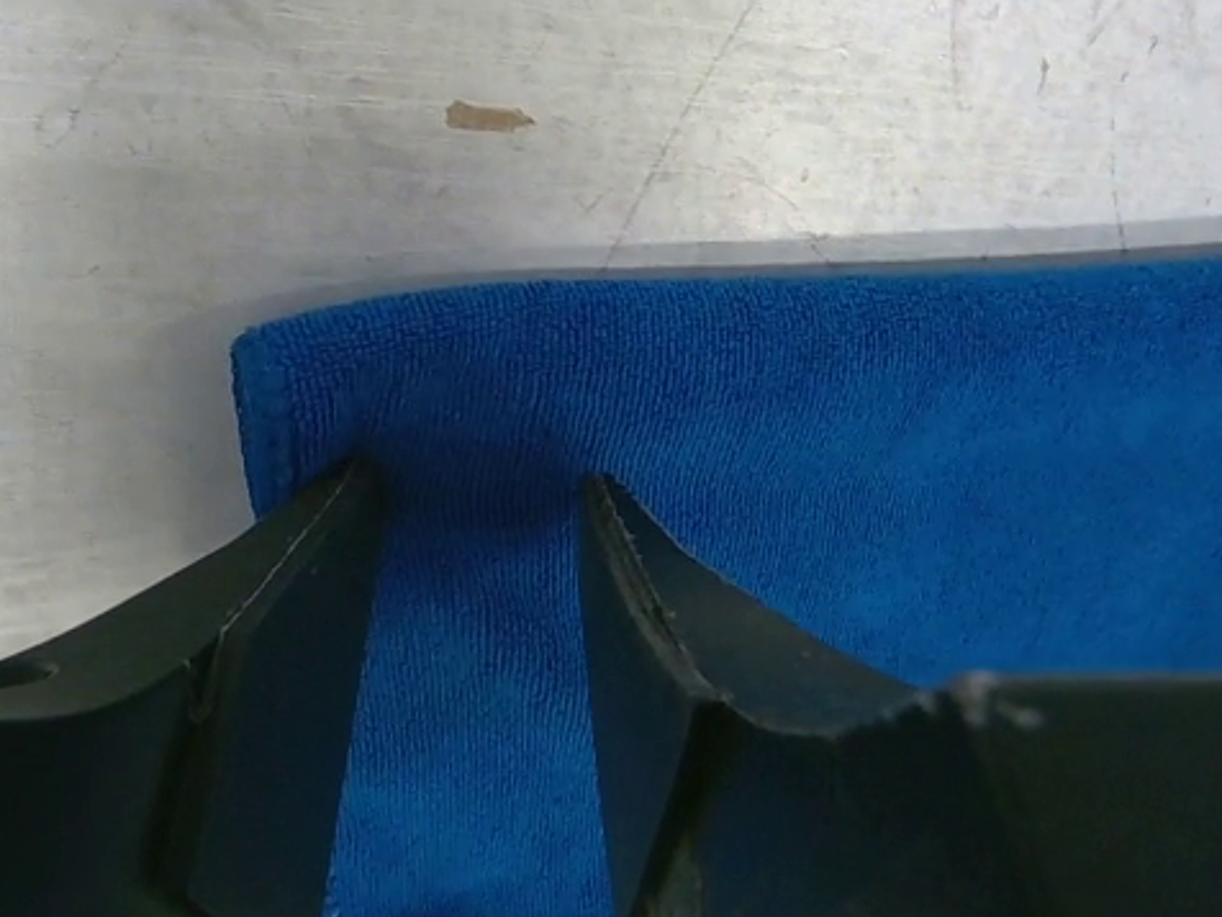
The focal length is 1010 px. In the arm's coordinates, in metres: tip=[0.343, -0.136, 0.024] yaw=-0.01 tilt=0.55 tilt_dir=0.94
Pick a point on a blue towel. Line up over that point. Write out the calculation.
Blue towel: pixel (1010, 471)
Where the gripper would land: (464, 478)
Gap right in the picture ≈ 0.104 m
Gap up in the picture ≈ -0.017 m
Picture right, in the arm's axes = (cos(yaw), sin(yaw)) = (cos(-0.01), sin(-0.01)) = (1.000, -0.010)
Picture up, in the arm's axes = (-sin(yaw), cos(yaw)) = (0.010, 1.000)
Move = gap right × picture right + gap up × picture up = 0.104 × (1.000, -0.010) + (-0.017) × (0.010, 1.000) = (0.104, -0.018) m
Goal = tip + move = (0.343, -0.136) + (0.104, -0.018) = (0.447, -0.154) m
Distance to move = √(0.104² + (-0.018)²) = 0.106 m
Lined up to begin with (within 0.02 m)? 0.106 ≥ 0.02, so no
